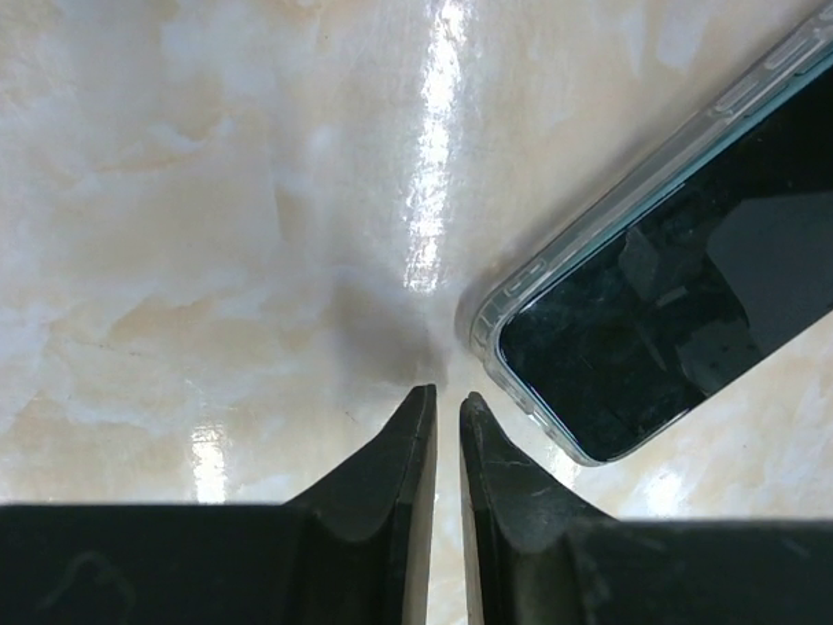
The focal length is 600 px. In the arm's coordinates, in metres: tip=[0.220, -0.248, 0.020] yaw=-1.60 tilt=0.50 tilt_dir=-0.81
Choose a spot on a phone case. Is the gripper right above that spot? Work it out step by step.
Phone case: pixel (751, 102)
Going straight down, the gripper lands at: (430, 385)
Error right in the picture ≈ 0.074 m
Error up in the picture ≈ 0.069 m
Picture right, in the arm's axes = (cos(yaw), sin(yaw)) = (cos(-1.60), sin(-1.60)) = (-0.029, -1.000)
Picture up, in the arm's axes = (-sin(yaw), cos(yaw)) = (1.000, -0.029)
Move = error right · picture right + error up · picture up = 0.074 · (-0.029, -1.000) + 0.069 · (1.000, -0.029) = (0.067, -0.076) m
Target = tip + move = (0.220, -0.248) + (0.067, -0.076) = (0.287, -0.324) m
Distance to move = √(0.067² + (-0.076)²) = 0.101 m
Lined up (within 0.02 m)? 0.101 ≥ 0.02, so no
